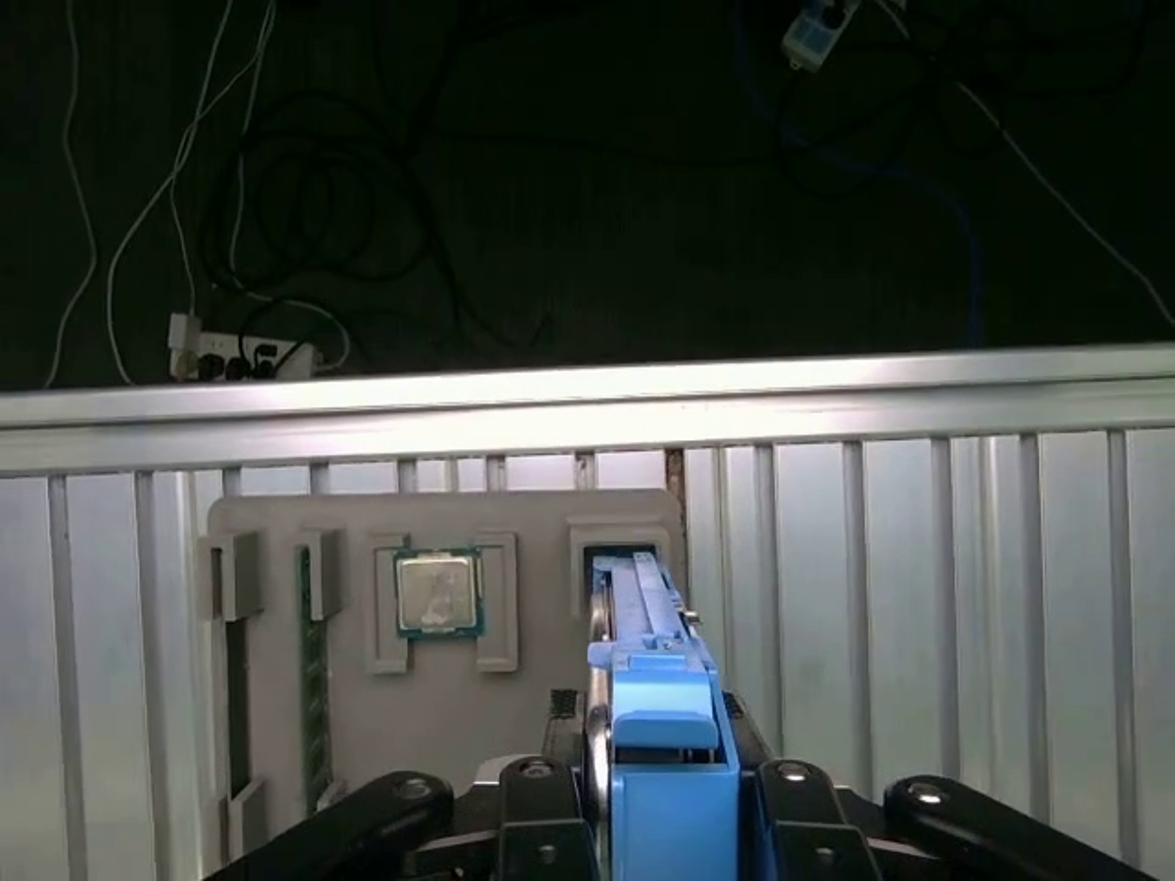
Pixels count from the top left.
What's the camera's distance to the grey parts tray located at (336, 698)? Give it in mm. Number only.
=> 319
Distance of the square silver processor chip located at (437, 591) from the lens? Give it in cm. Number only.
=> 30.6
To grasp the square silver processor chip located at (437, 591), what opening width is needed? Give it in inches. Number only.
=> 1.3
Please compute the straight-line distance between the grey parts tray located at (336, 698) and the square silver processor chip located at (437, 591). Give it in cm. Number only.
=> 7.0
